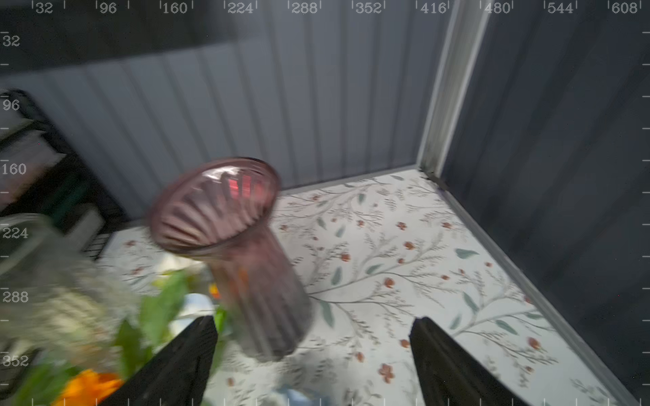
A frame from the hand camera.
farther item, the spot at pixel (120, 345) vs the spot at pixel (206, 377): spot at pixel (120, 345)
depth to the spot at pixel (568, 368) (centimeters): 25.6
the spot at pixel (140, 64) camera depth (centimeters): 33.7
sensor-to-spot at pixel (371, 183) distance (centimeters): 50.9
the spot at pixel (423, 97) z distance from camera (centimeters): 43.4
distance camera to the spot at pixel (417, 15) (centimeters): 35.0
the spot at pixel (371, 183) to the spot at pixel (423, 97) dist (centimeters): 18.4
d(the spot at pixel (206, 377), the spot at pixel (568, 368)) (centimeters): 38.9
